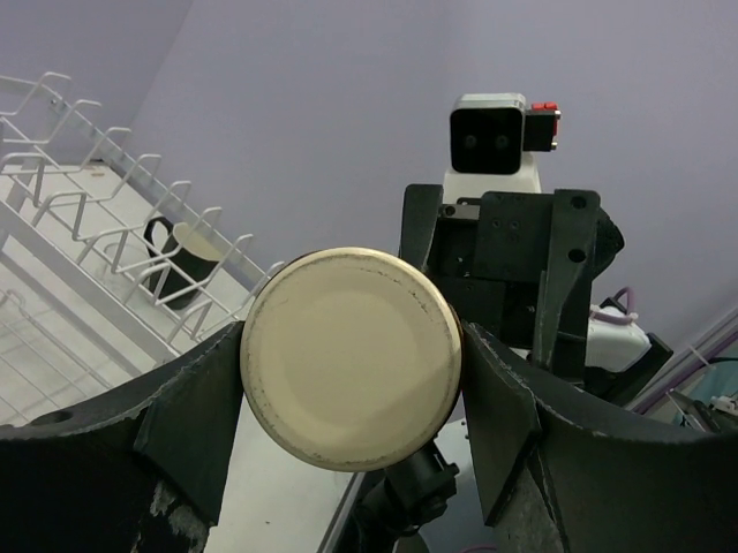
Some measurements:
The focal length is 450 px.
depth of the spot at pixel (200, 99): 842 millimetres.
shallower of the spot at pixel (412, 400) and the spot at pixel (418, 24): The spot at pixel (412, 400).
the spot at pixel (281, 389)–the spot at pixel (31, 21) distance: 742 millimetres.
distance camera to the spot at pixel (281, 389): 128 millimetres.
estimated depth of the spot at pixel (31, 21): 596 millimetres.
